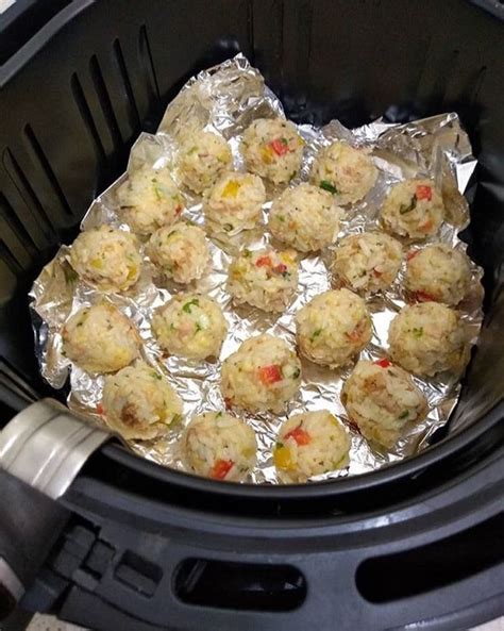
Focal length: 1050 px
Q: Let me know the depth of the round food ball near 382,401. [cm]
A: 42.9
Q: Please tell me the depth of the aluminum foil near 320,384 as seen from the camera. [cm]
A: 46.1
Q: How far are the aluminum foil near 320,384 and the round food ball near 382,401 from each other? [cm]
A: 4.0
